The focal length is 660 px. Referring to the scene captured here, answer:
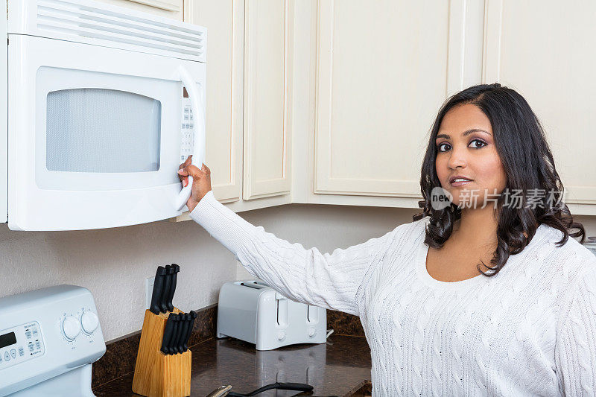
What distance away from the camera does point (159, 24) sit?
4.02 ft

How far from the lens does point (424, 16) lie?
1.88 metres

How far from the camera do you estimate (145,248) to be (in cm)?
190

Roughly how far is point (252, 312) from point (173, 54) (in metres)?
1.01

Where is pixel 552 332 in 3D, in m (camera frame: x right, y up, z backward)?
(0.45, -0.24, -1.17)

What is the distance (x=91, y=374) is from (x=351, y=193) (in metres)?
0.89

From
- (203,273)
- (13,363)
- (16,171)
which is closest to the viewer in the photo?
(16,171)

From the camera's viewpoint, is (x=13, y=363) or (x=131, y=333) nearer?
(x=13, y=363)

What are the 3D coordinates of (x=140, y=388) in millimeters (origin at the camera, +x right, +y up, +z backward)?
(-389, -469, -1638)

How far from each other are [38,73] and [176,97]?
0.32 meters

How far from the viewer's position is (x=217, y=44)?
160 cm

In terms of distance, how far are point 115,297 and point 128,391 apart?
10.2 inches

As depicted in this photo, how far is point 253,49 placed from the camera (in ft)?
5.78

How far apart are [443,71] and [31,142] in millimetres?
1208

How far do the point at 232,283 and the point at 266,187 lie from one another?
447 millimetres

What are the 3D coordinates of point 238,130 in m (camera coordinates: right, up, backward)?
(-0.16, 0.18, -1.71)

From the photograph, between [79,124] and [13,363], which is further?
[13,363]

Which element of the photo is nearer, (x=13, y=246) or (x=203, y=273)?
(x=13, y=246)

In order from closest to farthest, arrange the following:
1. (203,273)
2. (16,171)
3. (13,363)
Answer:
1. (16,171)
2. (13,363)
3. (203,273)

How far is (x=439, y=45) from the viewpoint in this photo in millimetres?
1864

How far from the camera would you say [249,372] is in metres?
1.86

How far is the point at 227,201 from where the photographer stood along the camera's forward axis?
5.55 ft

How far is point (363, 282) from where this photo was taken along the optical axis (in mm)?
1481
